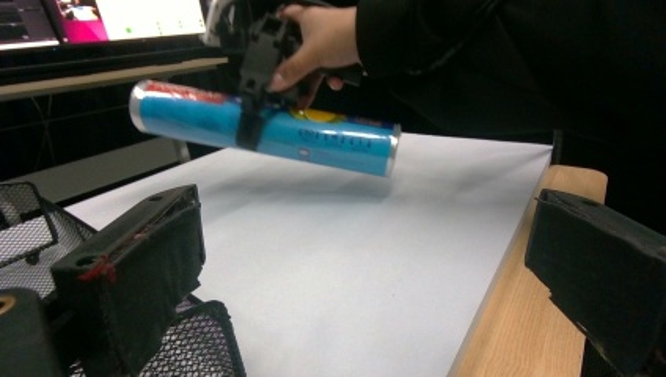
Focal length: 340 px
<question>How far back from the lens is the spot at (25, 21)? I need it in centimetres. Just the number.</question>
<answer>140.3</answer>
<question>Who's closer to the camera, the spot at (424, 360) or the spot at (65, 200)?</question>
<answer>spot at (424, 360)</answer>
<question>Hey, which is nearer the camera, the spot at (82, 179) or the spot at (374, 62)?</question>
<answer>spot at (374, 62)</answer>
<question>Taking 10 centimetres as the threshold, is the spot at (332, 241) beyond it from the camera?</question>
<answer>yes</answer>
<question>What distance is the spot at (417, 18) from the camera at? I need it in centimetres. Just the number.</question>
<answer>27.4</answer>
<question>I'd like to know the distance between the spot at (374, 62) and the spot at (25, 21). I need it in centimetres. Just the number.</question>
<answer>180.0</answer>
